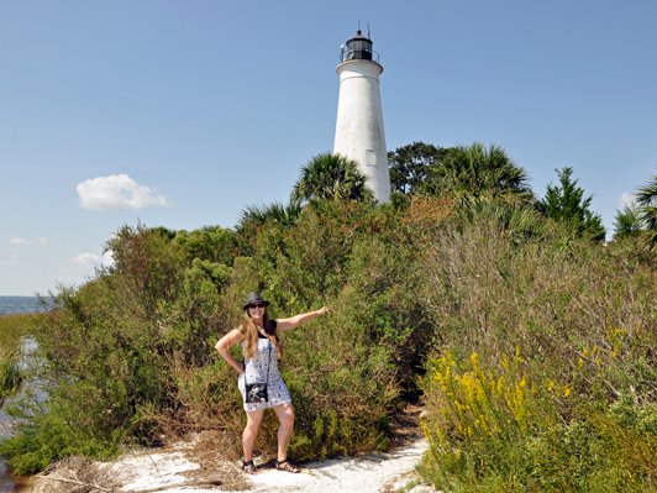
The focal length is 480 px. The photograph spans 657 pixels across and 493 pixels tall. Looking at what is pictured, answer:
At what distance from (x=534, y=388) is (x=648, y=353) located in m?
1.32

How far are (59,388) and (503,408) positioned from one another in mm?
5028

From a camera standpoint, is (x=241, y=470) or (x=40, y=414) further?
(x=40, y=414)

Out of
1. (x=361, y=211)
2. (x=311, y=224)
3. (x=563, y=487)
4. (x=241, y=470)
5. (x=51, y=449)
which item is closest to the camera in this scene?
(x=563, y=487)

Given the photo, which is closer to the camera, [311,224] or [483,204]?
[311,224]

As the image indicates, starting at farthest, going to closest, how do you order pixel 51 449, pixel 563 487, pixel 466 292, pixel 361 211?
1. pixel 361 211
2. pixel 466 292
3. pixel 51 449
4. pixel 563 487

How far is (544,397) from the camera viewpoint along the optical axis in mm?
3478

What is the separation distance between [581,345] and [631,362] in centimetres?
42

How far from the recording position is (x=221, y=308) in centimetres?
675

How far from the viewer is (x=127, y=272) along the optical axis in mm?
7270

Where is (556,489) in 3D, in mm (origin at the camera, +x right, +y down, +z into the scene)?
(1449, 1546, 3026)

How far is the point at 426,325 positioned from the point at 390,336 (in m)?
1.21

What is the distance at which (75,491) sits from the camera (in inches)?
179

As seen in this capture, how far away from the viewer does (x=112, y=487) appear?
455 cm

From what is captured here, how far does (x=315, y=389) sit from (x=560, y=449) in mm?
2429

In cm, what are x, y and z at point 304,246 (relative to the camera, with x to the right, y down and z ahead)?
(-39, 0, 785)

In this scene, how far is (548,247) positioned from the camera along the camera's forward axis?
7704 millimetres

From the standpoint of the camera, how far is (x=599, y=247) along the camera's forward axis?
8770 mm

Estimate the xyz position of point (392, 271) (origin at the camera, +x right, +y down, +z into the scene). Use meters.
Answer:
(0.99, 0.38, 7.39)

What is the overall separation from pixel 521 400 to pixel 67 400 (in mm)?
4925

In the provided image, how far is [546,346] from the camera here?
172 inches

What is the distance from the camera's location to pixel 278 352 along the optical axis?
463cm

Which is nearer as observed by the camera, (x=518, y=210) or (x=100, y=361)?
(x=100, y=361)
